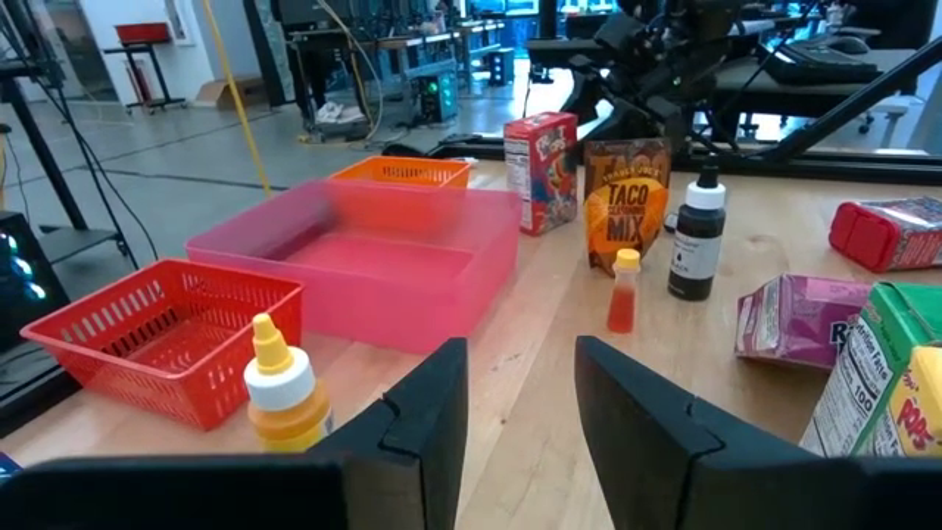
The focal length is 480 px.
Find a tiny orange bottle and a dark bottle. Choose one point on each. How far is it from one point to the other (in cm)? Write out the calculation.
Tiny orange bottle: at (626, 292), depth ≈ 35.3 cm
Dark bottle: at (695, 237), depth ≈ 37.3 cm
Gap in the image plane ≈ 7.4 cm
Depth gap = 37.3 − 35.3 = 2.0 cm
Distance = √(gap in the image plane² + depth gap²) = √(7.4² + 2.0²) = 7.7 cm
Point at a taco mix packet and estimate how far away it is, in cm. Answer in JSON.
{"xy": [626, 199], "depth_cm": 41.8}
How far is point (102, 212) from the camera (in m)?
2.854
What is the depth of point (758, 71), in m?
0.983
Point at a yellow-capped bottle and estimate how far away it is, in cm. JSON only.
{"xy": [281, 389], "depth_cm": 19.6}
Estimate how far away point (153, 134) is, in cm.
482.9
